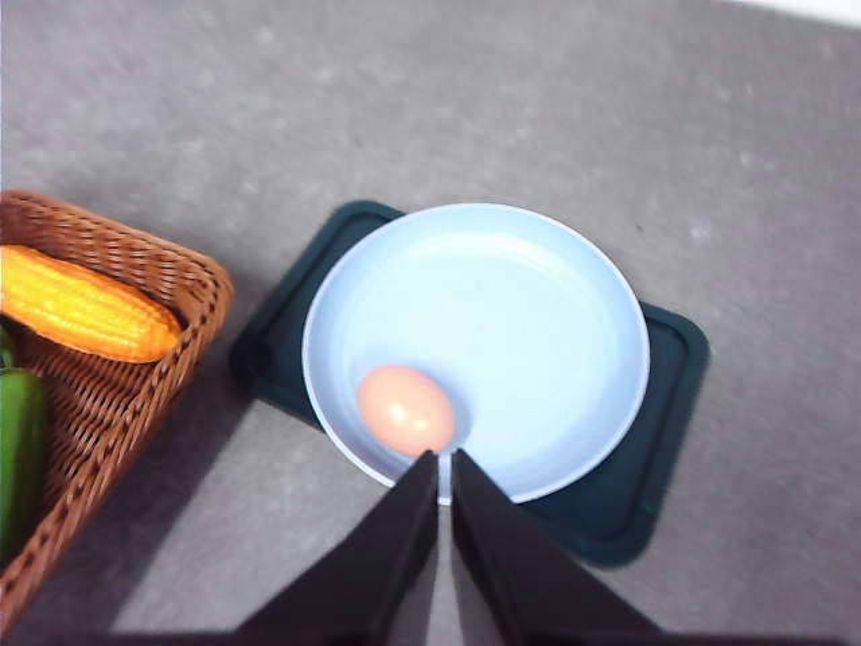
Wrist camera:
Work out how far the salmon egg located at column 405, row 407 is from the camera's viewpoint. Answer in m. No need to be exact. 0.32 m
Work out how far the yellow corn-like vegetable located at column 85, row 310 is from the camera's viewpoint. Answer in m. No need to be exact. 0.34 m
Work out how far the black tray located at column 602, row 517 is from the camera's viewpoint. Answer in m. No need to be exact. 0.32 m
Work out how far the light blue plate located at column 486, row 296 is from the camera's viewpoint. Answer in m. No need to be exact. 0.39 m
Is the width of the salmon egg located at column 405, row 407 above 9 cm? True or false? False
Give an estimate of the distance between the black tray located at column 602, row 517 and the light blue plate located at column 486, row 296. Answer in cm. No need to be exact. 15 cm
